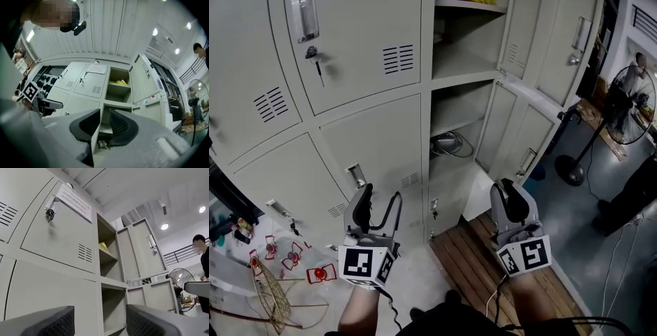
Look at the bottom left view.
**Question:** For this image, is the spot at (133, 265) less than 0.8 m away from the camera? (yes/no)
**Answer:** Yes.

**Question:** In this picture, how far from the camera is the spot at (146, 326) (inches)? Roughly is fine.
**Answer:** 3 in.

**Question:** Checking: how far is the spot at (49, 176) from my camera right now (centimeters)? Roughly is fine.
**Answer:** 34 cm.

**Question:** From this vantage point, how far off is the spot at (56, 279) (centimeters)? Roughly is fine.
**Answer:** 22 cm.

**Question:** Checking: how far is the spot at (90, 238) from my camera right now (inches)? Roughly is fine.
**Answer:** 17 in.

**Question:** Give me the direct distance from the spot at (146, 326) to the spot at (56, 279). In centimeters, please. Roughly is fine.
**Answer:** 22 cm.

